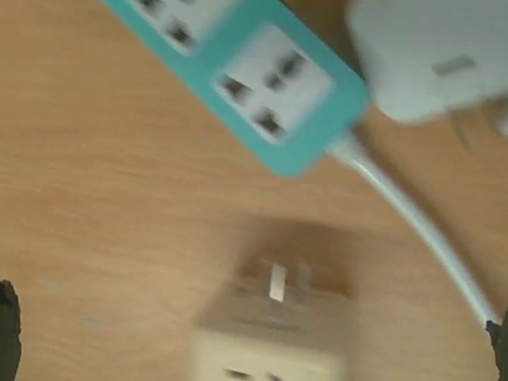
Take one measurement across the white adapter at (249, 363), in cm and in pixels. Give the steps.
Actual span: about 5.4 cm
Opposite edges: (191, 359), (347, 370)
Span in pixels = sqrt((347 - 191)^2 + (370 - 359)^2) = 156 px
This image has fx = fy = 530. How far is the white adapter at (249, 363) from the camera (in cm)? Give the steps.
Depth = focal length * actual span / span in pixels = 530 * 5.4 / 156 = 18.3 cm
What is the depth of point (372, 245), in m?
0.22
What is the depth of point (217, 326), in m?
0.19
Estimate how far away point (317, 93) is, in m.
0.20
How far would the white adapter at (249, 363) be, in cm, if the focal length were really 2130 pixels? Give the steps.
Depth = focal length * actual span / span in pixels = 2130 * 5.4 / 156 = 73.7 cm
